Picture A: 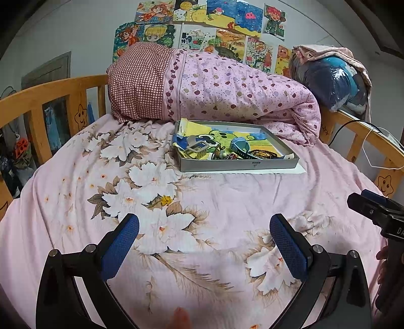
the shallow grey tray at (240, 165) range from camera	0.367 m
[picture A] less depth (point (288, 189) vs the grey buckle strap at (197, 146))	point (288, 189)
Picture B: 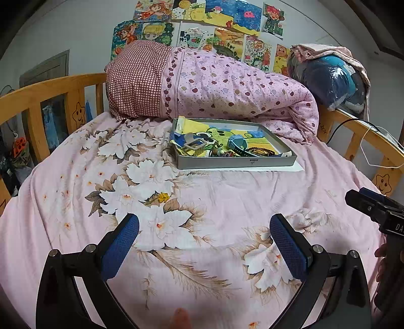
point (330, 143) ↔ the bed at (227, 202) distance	0.655 m
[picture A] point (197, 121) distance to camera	0.535 m
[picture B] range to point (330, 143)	0.546 m
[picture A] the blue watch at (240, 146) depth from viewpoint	0.442 m
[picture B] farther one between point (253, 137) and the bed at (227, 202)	point (253, 137)
